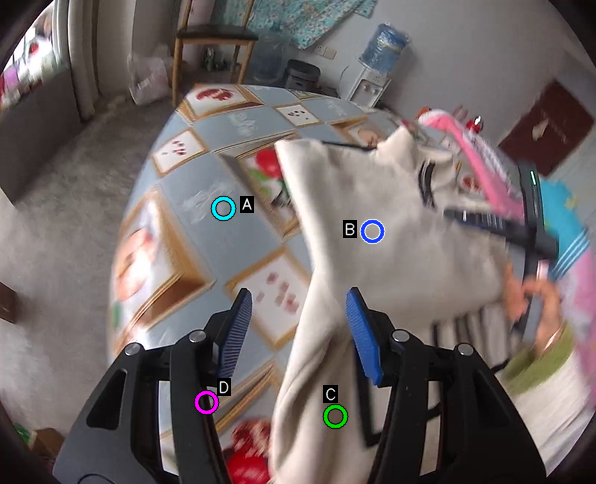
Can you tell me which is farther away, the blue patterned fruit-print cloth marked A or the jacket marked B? The jacket.
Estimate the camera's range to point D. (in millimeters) 51 millimetres.
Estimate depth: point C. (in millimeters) 141 millimetres.
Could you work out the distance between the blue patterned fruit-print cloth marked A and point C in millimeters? 213 millimetres.
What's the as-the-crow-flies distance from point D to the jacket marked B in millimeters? 231 millimetres.
